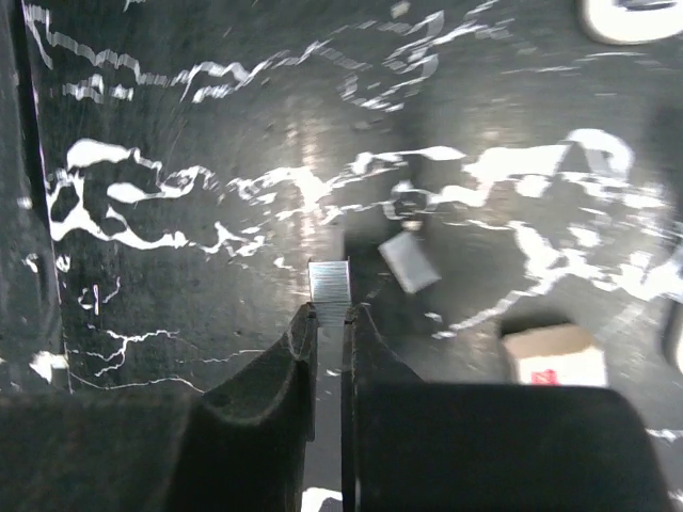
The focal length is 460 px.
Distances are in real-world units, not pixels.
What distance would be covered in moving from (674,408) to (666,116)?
10.4 cm

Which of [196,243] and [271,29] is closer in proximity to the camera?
[271,29]

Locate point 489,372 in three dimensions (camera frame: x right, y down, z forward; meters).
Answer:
(0.056, 0.044, 0.173)

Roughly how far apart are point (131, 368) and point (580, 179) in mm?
191

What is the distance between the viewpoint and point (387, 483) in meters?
0.029

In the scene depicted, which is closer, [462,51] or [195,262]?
[462,51]

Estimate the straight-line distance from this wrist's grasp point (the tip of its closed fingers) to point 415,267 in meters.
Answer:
0.039

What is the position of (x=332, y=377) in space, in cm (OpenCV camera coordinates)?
(-0.4, 4.8, 18.5)

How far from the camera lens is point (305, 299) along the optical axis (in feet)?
0.587

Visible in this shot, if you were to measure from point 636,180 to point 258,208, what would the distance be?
0.432 feet

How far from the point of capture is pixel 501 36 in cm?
14.9

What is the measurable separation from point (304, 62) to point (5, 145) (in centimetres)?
12.7

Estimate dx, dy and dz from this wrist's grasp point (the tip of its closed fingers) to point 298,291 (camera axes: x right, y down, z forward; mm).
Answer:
(-14, -5, 29)

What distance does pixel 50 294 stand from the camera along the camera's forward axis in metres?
0.199

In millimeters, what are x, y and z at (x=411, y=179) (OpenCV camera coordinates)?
(25, -27, 163)

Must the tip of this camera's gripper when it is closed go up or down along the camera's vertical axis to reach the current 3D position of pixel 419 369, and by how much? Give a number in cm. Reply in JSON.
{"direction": "down", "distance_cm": 2.5}

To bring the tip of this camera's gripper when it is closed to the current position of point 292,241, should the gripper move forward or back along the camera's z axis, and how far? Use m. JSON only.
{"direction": "forward", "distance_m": 0.025}

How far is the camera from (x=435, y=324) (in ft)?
0.566

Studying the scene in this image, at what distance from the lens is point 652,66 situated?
0.143 meters

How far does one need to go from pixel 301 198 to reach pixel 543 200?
0.280ft

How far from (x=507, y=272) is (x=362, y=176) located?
2.46 inches

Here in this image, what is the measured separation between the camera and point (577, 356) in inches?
5.71

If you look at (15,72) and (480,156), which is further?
(15,72)

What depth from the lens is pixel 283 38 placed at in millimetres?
160

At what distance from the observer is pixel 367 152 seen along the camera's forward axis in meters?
0.163
